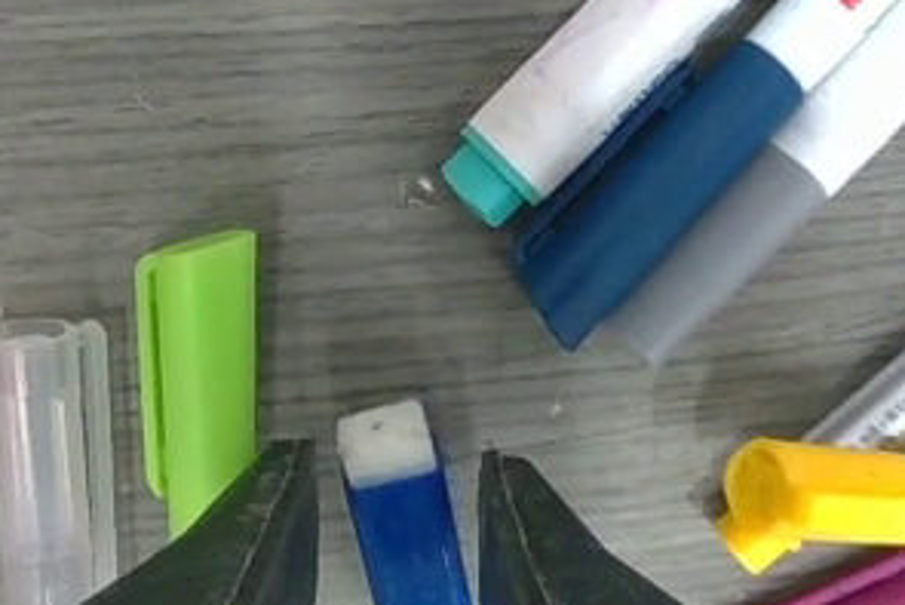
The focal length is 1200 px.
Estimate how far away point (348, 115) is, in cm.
14.6
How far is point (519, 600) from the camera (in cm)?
9.7
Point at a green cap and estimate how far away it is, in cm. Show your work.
Pixel: (200, 284)
Endpoints: (142, 383), (256, 383)
Size in the image = 256 − 142 = 114 px
Physical size ≈ 1.4 cm
Depth = focal length × physical size ÷ size in the image = 1200 × 1.4 ÷ 114 = 14.7 cm
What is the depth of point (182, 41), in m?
0.141
